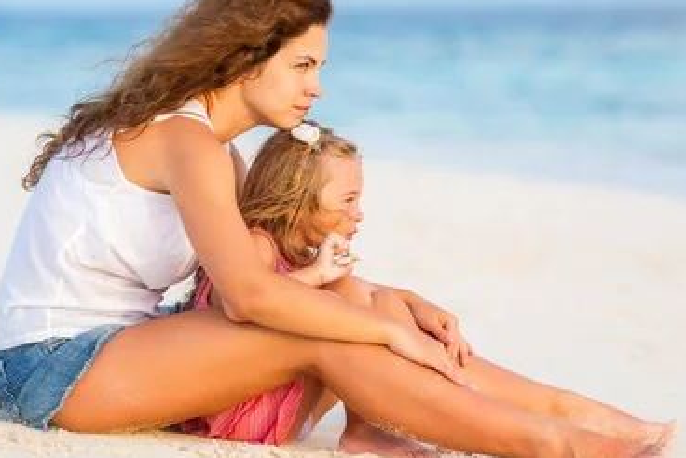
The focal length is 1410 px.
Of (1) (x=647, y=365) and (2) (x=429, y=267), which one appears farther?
(2) (x=429, y=267)

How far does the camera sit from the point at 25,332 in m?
3.92

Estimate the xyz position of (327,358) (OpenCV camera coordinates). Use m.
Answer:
(-0.04, 0.34, 3.74)

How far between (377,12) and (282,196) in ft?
167

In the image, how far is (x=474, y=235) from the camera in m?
8.41

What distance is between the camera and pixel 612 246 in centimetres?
832

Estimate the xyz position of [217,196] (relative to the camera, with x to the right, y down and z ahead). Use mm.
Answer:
(-326, -85, 3663)

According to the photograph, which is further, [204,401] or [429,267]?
[429,267]

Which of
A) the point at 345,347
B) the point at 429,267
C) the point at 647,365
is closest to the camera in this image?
the point at 345,347

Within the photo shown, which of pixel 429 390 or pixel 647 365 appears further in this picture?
pixel 647 365

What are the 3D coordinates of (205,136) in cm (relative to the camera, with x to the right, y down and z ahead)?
(-37, -25, 380)

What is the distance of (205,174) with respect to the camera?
368cm

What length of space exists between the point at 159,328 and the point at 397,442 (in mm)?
745

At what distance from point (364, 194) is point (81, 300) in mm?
6137

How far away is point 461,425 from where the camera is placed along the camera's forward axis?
374 cm

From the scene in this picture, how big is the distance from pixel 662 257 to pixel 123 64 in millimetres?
4562

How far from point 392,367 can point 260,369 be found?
36 cm

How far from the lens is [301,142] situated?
164 inches

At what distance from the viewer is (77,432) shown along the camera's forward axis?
388 cm

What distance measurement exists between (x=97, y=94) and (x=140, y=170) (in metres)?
0.41

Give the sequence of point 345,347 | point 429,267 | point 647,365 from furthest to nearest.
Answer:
point 429,267 > point 647,365 > point 345,347

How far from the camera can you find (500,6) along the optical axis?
64984mm

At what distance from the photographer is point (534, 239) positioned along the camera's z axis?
838 cm
